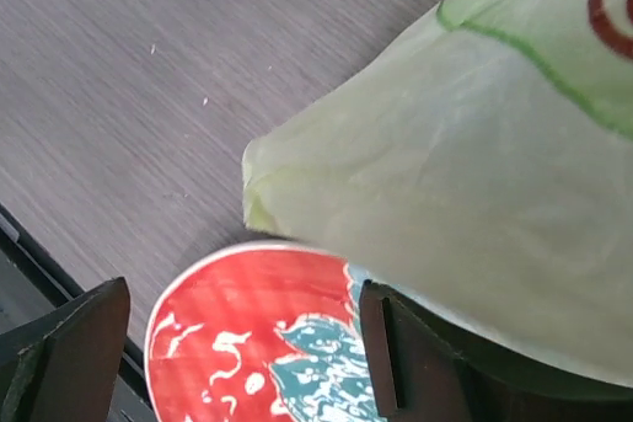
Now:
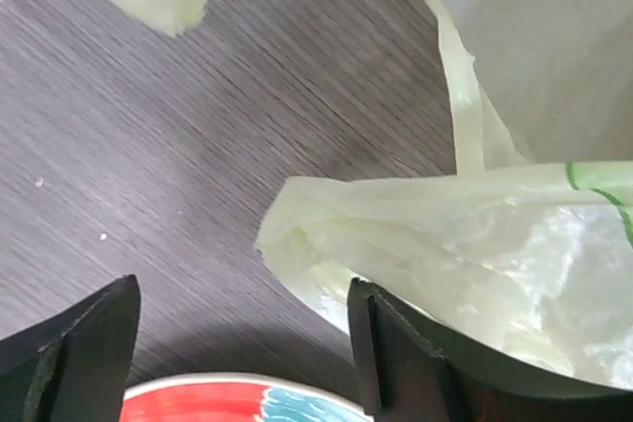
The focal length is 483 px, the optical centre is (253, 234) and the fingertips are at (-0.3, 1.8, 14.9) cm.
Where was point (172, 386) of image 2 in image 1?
[257, 252]
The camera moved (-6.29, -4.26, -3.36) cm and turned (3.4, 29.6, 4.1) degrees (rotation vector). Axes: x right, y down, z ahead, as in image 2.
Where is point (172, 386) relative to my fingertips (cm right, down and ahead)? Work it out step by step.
In image 1: (257, 252)
Lens distortion: small
Without the rotation = (257, 252) rotated by (-3.4, -29.6, -4.1) degrees = (-14, 296)
Parallax in x = -14 − 172 = -186 px
Pixels from centre = -14 − 253 = -267 px
Depth = (focal length × move right − pixels from centre × move ahead) / parallax = (483 × (-6.29) − (-267) × (-3.36)) / (-186) = (-3038.07 − 897.12) / (-186) = -3935.19 / (-186) = 21.2 cm
Right of the camera = (x − centre x) × depth / focal length = (172 − 253) × 21.2 / 483 = -3.6 cm
Down from the camera = (y − centre y) × depth / focal length = (386 − 234) × 21.2 / 483 = 6.7 cm
From the fingertips = (right, down, depth) − fingertips = (-3.6, 6.7, 21.2) − (-0.3, 1.8, 14.9) = (-3.3, 4.9, 6.3) cm
Would the fingertips close on that exact spot? no
